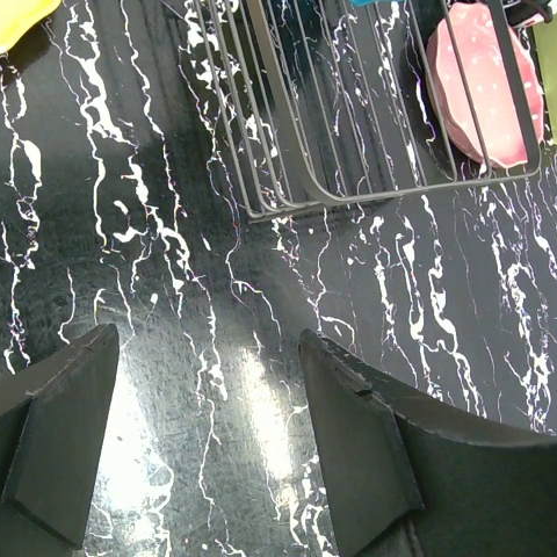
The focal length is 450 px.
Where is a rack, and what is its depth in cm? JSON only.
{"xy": [328, 127], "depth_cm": 41.8}
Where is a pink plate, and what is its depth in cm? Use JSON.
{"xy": [476, 40], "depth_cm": 53.4}
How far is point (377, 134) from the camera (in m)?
0.448
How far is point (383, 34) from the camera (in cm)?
47.3
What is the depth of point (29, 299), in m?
0.282
